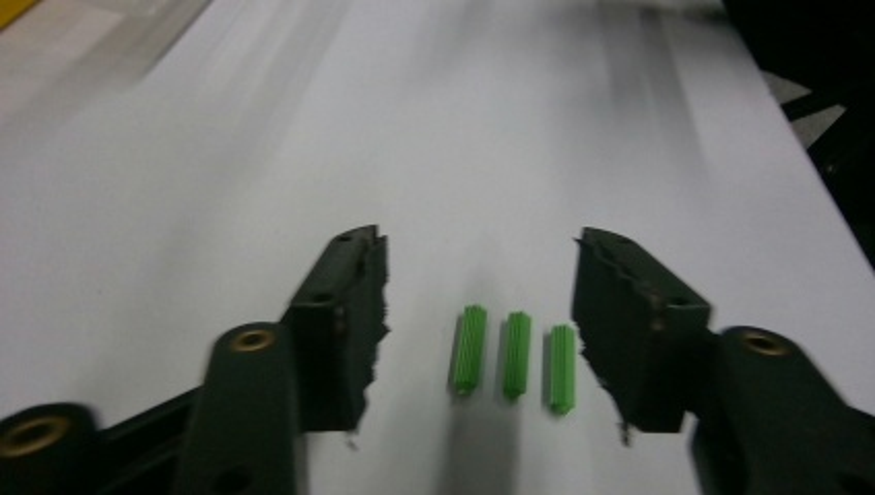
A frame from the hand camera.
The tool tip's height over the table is 2.7 cm.
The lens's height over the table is 12.2 cm.
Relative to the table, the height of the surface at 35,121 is 0.0 cm.
